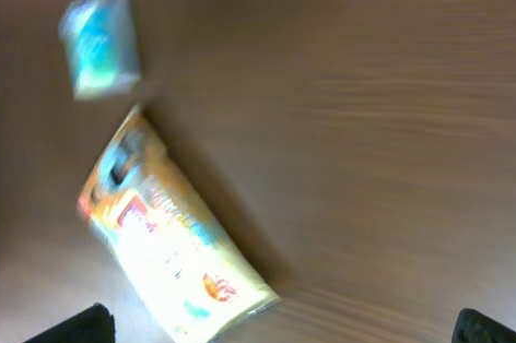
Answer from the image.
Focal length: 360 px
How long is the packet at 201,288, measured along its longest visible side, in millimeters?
203
